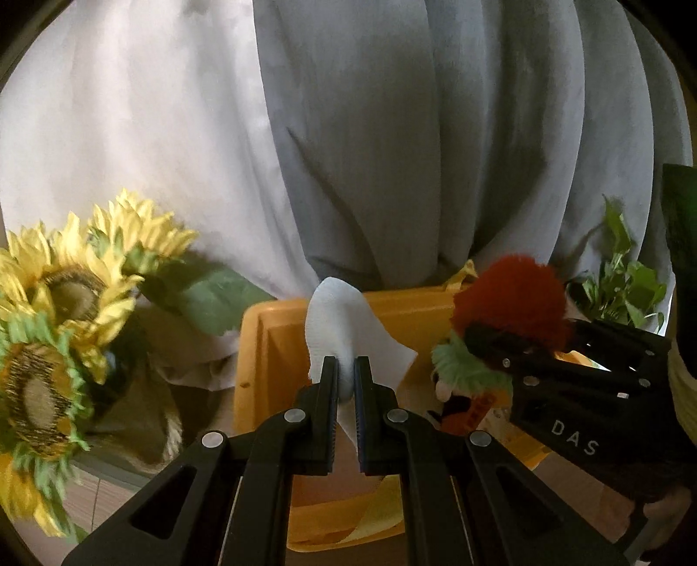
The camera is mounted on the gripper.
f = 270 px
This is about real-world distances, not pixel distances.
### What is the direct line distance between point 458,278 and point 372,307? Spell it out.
One hundred millimetres.

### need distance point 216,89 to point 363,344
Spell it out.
Two hundred twenty-one millimetres.

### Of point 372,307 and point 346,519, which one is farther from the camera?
Point 372,307.

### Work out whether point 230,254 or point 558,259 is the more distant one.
Point 558,259.

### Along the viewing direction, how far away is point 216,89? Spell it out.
One hundred forty-seven millimetres.

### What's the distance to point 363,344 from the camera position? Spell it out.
One hundred forty-two millimetres.

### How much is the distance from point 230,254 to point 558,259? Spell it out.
Four hundred fifty-six millimetres.

